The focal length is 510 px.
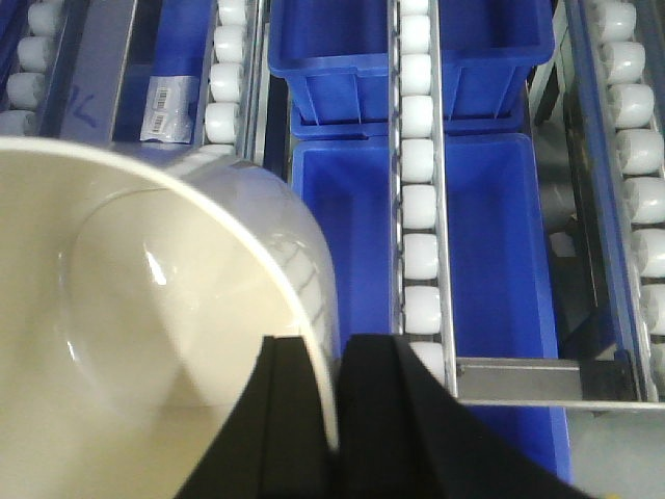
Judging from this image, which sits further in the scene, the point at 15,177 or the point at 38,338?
the point at 38,338

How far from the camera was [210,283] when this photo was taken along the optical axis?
16.4 centimetres

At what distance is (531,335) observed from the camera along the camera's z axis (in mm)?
671

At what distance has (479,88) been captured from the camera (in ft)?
2.265

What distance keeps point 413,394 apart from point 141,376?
0.373 feet

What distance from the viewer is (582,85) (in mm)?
389

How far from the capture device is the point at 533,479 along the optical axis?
0.066 metres

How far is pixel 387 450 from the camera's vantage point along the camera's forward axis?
8.0 cm

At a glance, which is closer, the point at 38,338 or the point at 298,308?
the point at 298,308

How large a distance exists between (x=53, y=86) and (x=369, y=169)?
49.8 cm

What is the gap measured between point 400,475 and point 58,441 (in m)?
0.121

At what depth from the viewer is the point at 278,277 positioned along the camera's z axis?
0.319ft

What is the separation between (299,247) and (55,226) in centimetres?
8.0

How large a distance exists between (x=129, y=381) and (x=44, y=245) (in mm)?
51

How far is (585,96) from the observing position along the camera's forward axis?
1.260ft

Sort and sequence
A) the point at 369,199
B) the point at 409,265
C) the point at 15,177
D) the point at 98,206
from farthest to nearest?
the point at 369,199 → the point at 409,265 → the point at 98,206 → the point at 15,177

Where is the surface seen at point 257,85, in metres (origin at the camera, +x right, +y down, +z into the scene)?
(-0.062, -0.124, 0.434)

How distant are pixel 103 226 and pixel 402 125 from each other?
0.848ft

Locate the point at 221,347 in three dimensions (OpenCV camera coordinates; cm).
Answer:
(-3.5, 3.7, 16.7)

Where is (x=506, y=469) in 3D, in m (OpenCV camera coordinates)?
(0.023, 0.031, 0.069)

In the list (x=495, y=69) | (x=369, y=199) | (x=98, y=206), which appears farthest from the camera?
(x=369, y=199)

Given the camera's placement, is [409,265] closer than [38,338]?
No

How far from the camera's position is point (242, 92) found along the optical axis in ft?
1.344
